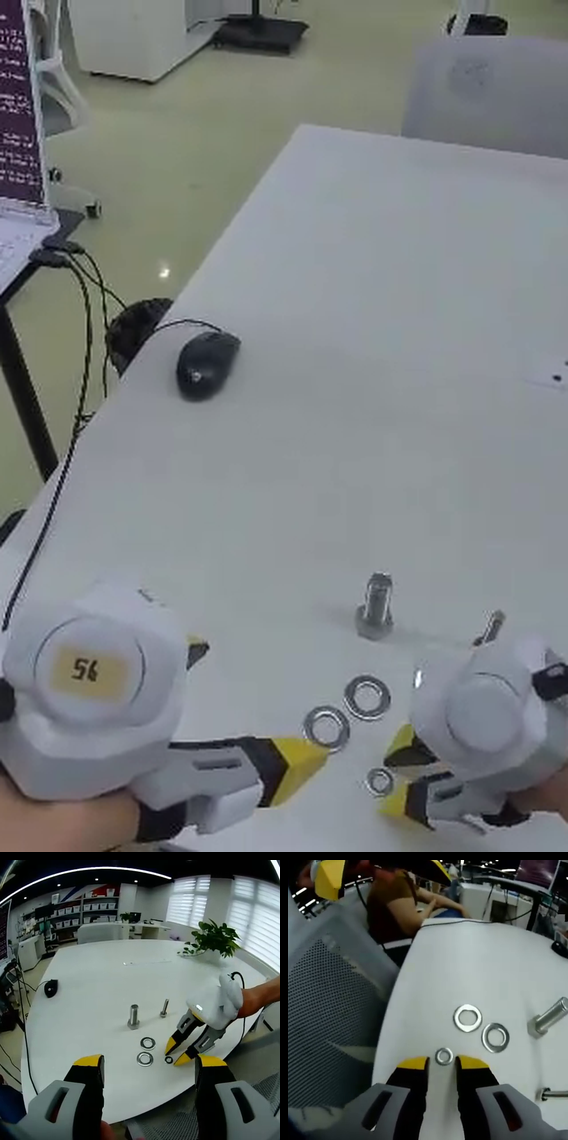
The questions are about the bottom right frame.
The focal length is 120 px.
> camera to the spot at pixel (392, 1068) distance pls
about 122 millimetres
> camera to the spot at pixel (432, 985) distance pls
about 180 millimetres
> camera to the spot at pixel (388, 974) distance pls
about 198 millimetres
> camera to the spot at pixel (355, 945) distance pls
about 140 millimetres
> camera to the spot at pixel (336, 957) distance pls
about 118 millimetres
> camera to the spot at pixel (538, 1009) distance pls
about 131 millimetres
